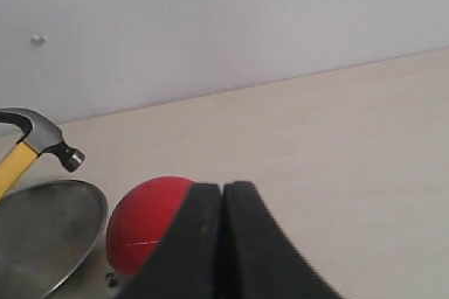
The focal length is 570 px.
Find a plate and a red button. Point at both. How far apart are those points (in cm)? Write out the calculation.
Plate: pixel (19, 256), depth ≈ 54.5 cm
Red button: pixel (146, 234), depth ≈ 40.1 cm
Gap across the image ≈ 15.0 cm
Depth gap = 54.5 - 40.1 = 14.4 cm
Straight-line distance = sqrt(gap across the image^2 + depth gap^2) = sqrt(15.0^2 + 14.4^2) = 20.8 cm
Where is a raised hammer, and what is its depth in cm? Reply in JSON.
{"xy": [19, 158], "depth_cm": 48.7}
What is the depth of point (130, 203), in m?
0.425
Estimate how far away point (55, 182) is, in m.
0.626
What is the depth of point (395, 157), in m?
0.498
